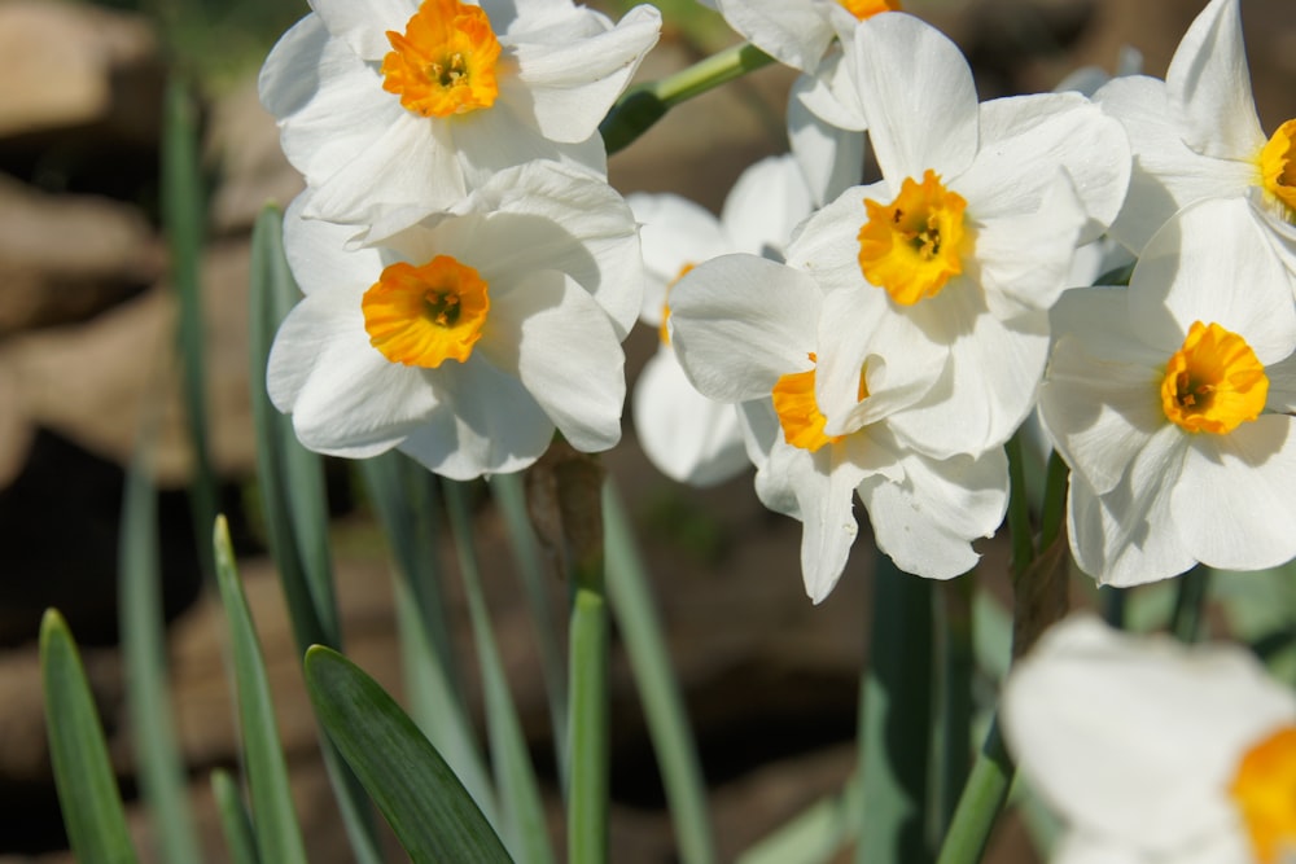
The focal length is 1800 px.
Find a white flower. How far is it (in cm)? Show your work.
Position in the image: (963, 223)
Edge pixels: (944, 36), (983, 448)
Size in the image = √((983 − 944)² + (448 − 36)²) = 414 px
Real size ≈ 4.4 cm
Distance = focal length × real size ÷ size in the image = 1800 × 4.4 ÷ 414 = 19.1 cm
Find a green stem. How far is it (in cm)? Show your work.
Position in the image: (675, 92)
Edge pixels: (600, 134), (758, 48)
Size in the image = √((758 − 600)² + (134 − 48)²) = 180 px
Real size ≈ 2.2 cm
Distance = focal length × real size ÷ size in the image = 1800 × 2.2 ÷ 180 = 22.0 cm
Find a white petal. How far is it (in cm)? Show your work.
Position in the image: (1099, 387)
Edge pixels: (1094, 289), (1107, 491)
Size in the image = √((1107 − 1094)² + (491 − 289)²) = 202 px
Real size ≈ 2.2 cm
Distance = focal length × real size ÷ size in the image = 1800 × 2.2 ÷ 202 = 19.6 cm
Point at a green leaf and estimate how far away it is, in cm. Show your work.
Position in the image: (188, 285)
Edge pixels: (176, 75), (208, 573)
Size in the image = √((208 − 176)² + (573 − 75)²) = 499 px
Real size ≈ 8.8 cm
Distance = focal length × real size ÷ size in the image = 1800 × 8.8 ÷ 499 = 31.7 cm
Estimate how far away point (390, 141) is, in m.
0.205
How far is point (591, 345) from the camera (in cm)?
20.7
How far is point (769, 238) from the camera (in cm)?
27.7
